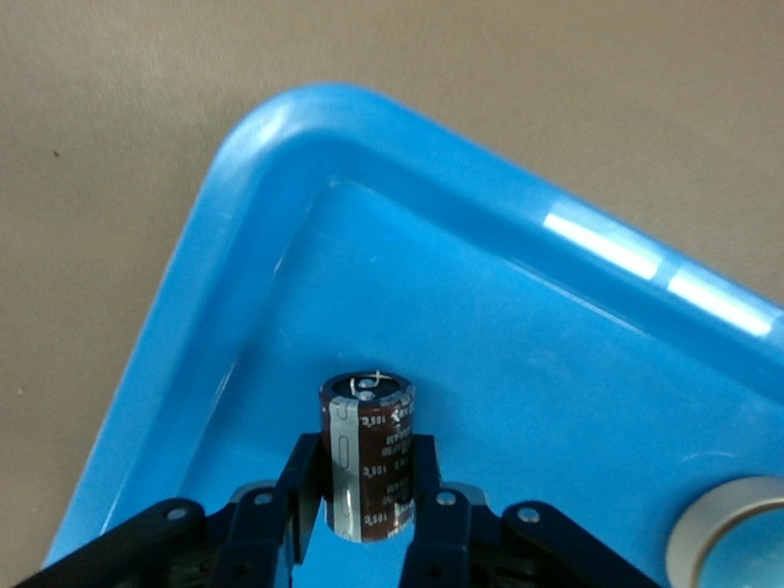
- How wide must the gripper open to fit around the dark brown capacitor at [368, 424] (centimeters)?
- 2.6 cm
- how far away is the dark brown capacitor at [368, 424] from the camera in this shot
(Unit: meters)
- 0.139 m
